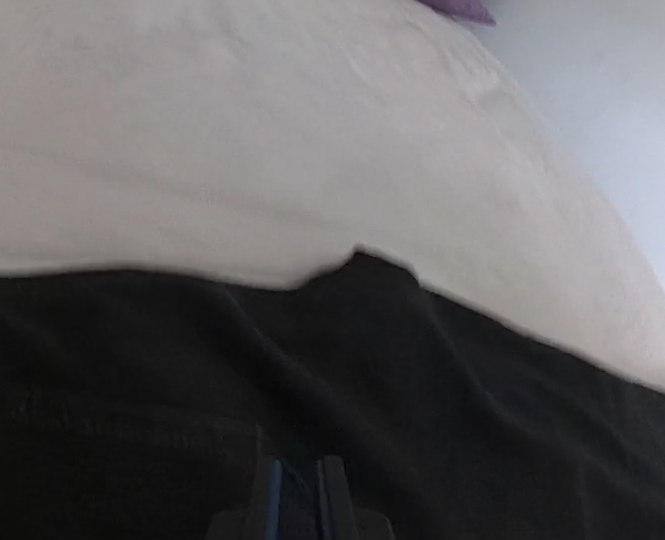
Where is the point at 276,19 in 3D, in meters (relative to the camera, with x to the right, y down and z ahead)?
(-0.052, -0.262, 0.455)

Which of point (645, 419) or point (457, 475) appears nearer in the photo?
point (457, 475)

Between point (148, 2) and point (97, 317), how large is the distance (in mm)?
331

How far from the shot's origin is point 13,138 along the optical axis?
0.194 meters

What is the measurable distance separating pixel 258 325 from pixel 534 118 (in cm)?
74.4

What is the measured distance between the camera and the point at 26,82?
225mm

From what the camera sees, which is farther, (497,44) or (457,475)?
(497,44)

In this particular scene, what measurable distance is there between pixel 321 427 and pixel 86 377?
86mm

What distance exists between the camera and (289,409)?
0.570 ft

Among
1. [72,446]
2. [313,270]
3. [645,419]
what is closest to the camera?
[72,446]

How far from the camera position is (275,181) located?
269 millimetres

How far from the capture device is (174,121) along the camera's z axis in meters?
0.262

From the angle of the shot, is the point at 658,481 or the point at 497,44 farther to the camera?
the point at 497,44

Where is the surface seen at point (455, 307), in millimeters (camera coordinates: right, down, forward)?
(69, 20, 267)

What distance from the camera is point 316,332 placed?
0.675ft

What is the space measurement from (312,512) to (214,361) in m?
0.065

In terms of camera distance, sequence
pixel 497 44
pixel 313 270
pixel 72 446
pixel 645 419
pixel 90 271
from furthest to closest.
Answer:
pixel 497 44 > pixel 645 419 > pixel 313 270 > pixel 90 271 > pixel 72 446

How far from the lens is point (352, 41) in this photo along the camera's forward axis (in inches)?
20.40

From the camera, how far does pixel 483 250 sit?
346 millimetres

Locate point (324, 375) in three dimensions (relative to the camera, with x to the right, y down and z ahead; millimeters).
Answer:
(-3, 42, 194)

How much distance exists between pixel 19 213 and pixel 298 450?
147 millimetres

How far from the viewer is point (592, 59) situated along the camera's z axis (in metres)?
1.639

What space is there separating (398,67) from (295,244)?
382 mm
